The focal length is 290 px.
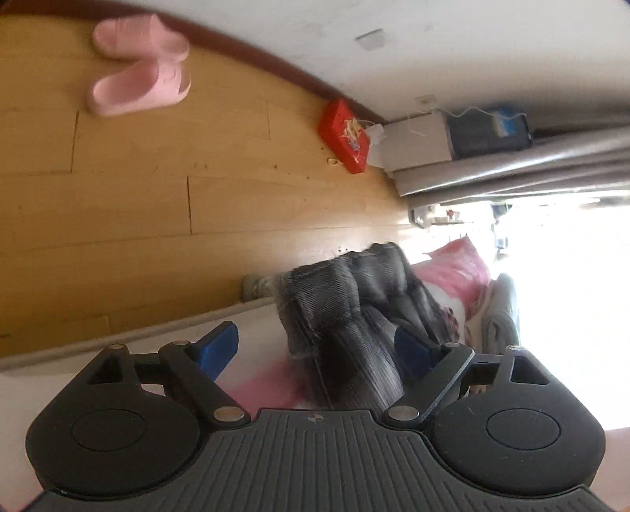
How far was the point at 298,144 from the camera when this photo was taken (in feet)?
2.821

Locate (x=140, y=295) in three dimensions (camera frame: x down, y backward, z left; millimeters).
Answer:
(68, -471, 326)

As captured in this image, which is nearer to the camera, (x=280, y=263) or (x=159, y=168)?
(x=159, y=168)

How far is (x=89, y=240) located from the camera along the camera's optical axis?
1.304 ft

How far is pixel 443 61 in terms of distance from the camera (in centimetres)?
73.3

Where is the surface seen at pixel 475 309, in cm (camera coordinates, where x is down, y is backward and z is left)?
(8.4, -43.3, -26.5)

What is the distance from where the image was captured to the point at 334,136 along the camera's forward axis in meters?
0.941

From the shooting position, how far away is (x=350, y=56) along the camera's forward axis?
0.731 meters

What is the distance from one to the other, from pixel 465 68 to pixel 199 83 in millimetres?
849

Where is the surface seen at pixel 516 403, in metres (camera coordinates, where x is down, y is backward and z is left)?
(0.037, -0.055, -0.051)

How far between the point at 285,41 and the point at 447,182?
0.928m

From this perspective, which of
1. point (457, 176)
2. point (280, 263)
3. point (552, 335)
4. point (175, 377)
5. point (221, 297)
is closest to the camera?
point (175, 377)

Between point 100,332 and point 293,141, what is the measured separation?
2.380ft

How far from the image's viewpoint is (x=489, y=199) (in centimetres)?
154.7

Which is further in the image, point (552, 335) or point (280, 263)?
point (552, 335)

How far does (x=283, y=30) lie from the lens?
1.901ft

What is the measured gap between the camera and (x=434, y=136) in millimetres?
1158

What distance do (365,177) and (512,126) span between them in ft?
2.334

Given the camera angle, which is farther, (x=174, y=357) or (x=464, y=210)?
(x=464, y=210)

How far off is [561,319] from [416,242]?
1.518 meters

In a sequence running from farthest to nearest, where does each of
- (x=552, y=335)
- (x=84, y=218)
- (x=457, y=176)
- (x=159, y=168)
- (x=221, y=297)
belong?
(x=552, y=335) → (x=457, y=176) → (x=221, y=297) → (x=159, y=168) → (x=84, y=218)

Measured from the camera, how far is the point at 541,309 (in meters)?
1.904

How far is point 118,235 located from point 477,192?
145.4 cm
